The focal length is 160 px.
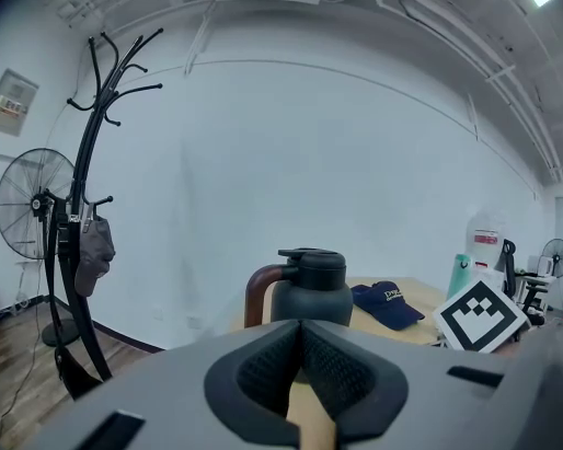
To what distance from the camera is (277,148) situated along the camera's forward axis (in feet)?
3.117

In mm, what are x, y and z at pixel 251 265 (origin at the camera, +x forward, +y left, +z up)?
(937, 176, -232)

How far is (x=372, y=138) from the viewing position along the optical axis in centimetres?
95.6

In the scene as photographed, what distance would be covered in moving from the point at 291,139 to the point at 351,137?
0.383 meters

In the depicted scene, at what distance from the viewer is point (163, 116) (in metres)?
0.951

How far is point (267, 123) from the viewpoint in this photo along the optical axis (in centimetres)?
95.3

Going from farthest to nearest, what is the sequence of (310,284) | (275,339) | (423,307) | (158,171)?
(158,171) > (423,307) > (310,284) > (275,339)

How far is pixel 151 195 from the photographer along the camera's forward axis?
3.092ft

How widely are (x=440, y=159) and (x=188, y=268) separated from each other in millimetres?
2018

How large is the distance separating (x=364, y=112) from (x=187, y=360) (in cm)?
137.9

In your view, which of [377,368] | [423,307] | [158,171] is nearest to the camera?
[377,368]

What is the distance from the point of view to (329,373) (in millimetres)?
66

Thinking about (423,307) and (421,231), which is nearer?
(423,307)

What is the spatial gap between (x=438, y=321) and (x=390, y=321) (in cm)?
36.6

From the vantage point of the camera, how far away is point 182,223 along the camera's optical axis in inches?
37.04

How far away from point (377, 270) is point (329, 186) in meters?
0.626

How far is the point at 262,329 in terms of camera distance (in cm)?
9.2

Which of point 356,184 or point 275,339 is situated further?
point 356,184

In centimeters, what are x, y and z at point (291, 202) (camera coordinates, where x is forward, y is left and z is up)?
(94.5, -5.8, 13.2)

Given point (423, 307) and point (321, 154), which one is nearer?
point (423, 307)

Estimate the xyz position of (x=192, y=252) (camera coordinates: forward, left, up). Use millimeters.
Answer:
(939, 537, -157)

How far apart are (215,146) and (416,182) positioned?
1.369 m

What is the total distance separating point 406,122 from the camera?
0.961 m
